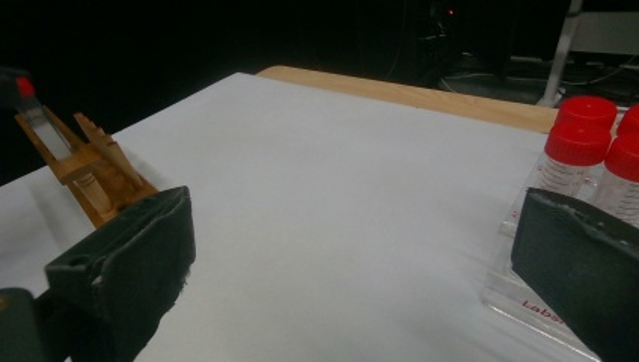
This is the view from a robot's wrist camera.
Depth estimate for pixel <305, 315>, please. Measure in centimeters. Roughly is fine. ~23 cm
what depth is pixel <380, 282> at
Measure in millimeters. ~240 mm
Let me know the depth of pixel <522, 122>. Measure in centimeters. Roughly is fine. ~40 cm
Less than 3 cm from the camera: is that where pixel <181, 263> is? no
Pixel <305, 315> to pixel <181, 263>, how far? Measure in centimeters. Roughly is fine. ~17 cm
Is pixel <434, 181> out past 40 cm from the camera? no
